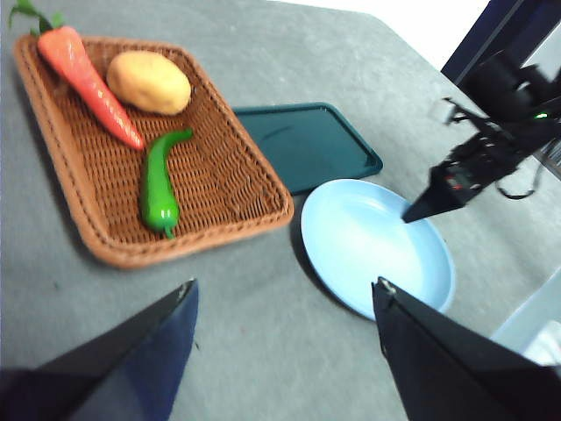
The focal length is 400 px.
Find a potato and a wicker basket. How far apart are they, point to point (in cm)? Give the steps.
Potato: pixel (150, 81), depth ≈ 43.7 cm
Wicker basket: pixel (264, 188), depth ≈ 41.6 cm
Gap across the image ≈ 17.2 cm
Depth gap = 43.7 - 41.6 = 2.1 cm
Distance = √(gap across the image² + depth gap²) = √(17.2² + 2.1²) = 17.3 cm
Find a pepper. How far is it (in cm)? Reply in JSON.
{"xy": [159, 184], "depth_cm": 37.7}
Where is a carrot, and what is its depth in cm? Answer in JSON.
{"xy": [92, 74], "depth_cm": 40.4}
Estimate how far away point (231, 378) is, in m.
0.33
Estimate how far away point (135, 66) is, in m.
0.43
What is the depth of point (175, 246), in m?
0.31
